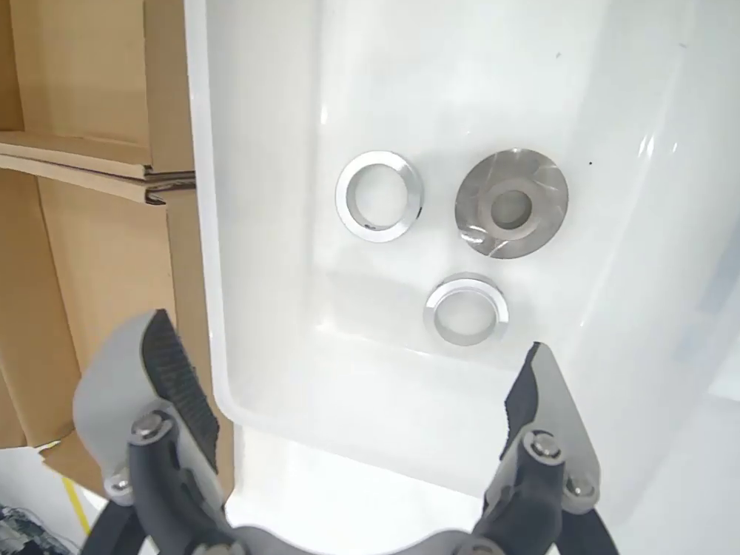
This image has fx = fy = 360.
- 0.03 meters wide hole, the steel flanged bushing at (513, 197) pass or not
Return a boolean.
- false
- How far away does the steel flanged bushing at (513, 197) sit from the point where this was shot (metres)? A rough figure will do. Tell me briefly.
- The depth is 0.17 meters.
